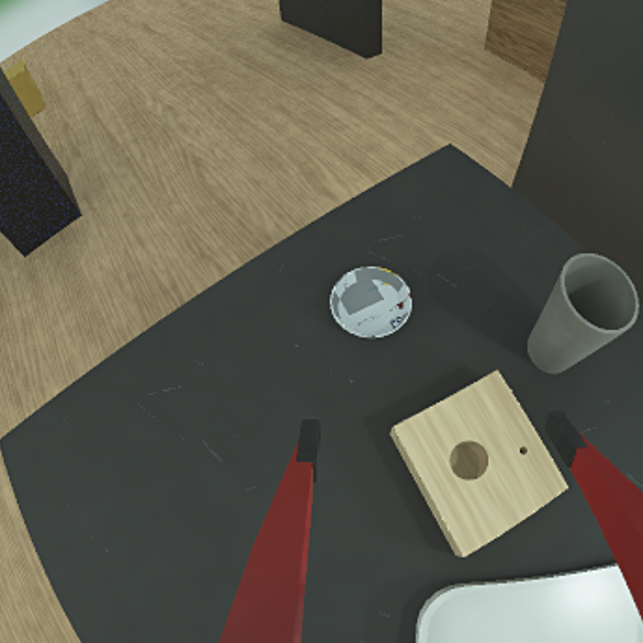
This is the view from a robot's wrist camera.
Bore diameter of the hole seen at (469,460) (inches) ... 1.2 inches
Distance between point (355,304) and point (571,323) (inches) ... 7.5 inches
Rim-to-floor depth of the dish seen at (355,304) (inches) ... 0.5 inches
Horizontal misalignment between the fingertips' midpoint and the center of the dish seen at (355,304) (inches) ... 6.4 inches
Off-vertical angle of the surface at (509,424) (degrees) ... 90 degrees
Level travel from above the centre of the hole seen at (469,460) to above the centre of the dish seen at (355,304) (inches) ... 6.3 inches
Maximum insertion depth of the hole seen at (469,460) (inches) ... 0.9 inches
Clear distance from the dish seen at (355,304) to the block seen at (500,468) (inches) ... 2.9 inches
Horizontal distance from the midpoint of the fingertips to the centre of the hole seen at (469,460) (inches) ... 2.4 inches
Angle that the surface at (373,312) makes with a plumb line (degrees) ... 90 degrees
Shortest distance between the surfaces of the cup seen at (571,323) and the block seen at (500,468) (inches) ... 1.8 inches
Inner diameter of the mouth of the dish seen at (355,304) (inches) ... 2.7 inches
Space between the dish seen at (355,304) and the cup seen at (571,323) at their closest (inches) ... 4.4 inches
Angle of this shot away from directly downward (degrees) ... 28 degrees
